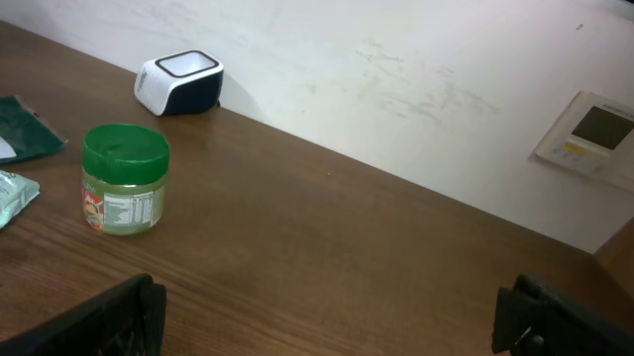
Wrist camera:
The axial distance from the jaws to the green packet at (30,141) is 10 inches.
The axial distance from the jaws to the jar at (126,149) is 7 inches.
Taken left-right from the claw, the jar at (126,149) is located 6 inches left.
Lining my fingers up with the green packet at (30,141) takes a sideways move of 12 inches left.
